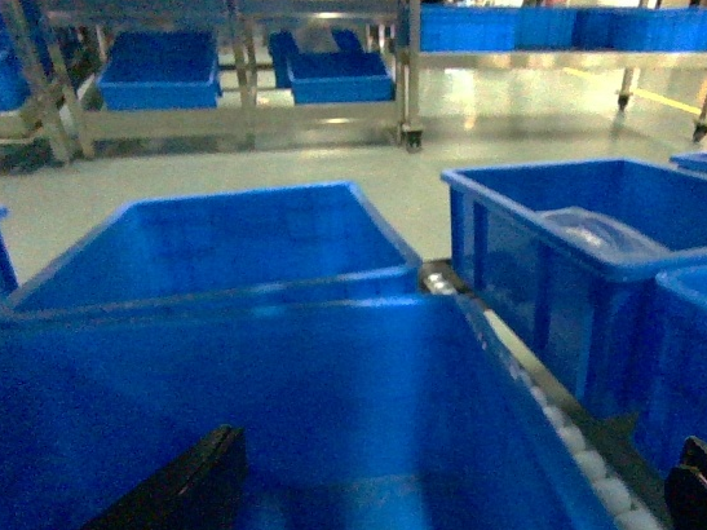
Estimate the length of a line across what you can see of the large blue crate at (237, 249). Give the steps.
Physical size ≈ 33.8 cm
Endpoints: (49, 266), (397, 236)
Apparent size = √((397 - 49)² + (266 - 236)²) = 349 px
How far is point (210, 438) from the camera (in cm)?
9.8
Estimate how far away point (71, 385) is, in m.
0.392
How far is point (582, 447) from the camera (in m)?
0.483
